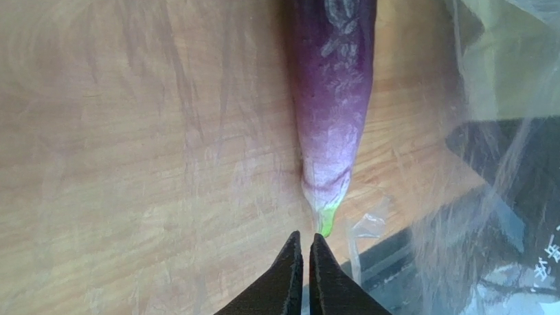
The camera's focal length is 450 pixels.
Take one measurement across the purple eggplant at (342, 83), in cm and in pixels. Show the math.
Physical span ≈ 4.3 cm
Opposite edges: (291, 86), (372, 82)
Span in pixels = √((372 − 291)² + (86 − 82)²) = 81 px
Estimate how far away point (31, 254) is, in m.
0.178
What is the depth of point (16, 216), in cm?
16.9
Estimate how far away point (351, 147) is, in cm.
25.1
